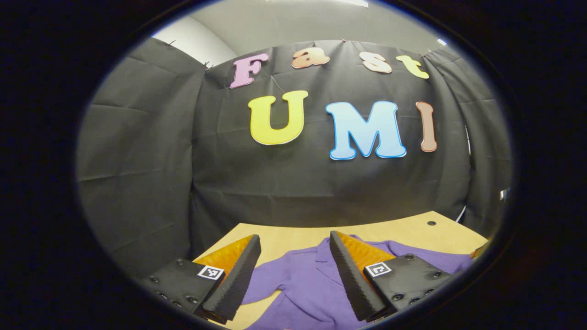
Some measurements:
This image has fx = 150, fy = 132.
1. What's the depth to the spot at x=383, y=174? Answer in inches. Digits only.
25
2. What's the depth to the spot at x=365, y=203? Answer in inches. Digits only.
26
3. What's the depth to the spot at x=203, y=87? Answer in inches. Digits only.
35
